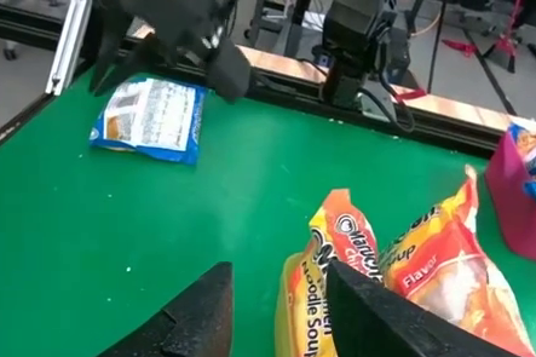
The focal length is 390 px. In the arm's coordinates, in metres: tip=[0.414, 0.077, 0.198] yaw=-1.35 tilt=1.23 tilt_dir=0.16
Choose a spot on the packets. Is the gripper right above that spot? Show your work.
Packets: at (436, 272)
Going straight down, the gripper lands: below the image
Offset right in the image ~ 0.088 m
Offset up in the image ~ 0.056 m
Image right, in the arm's axes = (cos(yaw), sin(yaw)) = (cos(-1.35), sin(-1.35)) = (0.219, -0.976)
Image up, in the arm's axes = (-sin(yaw), cos(yaw)) = (0.976, 0.219)
Move = offset right * image right + offset up * image up = 0.088 * (0.219, -0.976) + 0.056 * (0.976, 0.219) = (0.074, -0.074) m
Goal = tip + move = (0.414, 0.077) + (0.074, -0.074) = (0.488, 0.003) m
Distance to move = sqrt(0.074**2 + (-0.074)**2) = 0.105 m
Lined up (within 0.02 m)? 0.105 >= 0.02, so no
